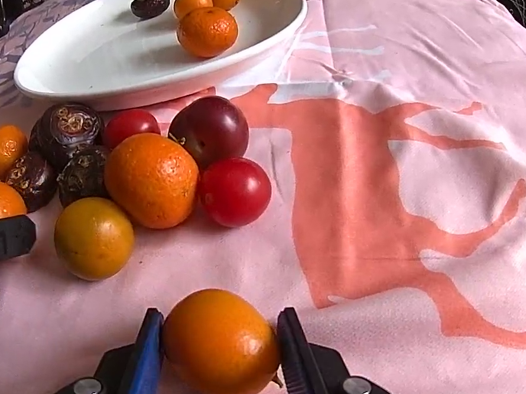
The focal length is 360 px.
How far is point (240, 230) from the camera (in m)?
0.166
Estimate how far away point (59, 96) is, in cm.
20.3
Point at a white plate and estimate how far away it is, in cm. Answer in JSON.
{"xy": [105, 58], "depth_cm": 29.0}
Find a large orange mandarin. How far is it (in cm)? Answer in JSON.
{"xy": [220, 347], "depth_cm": 10.1}
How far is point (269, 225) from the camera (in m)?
0.165
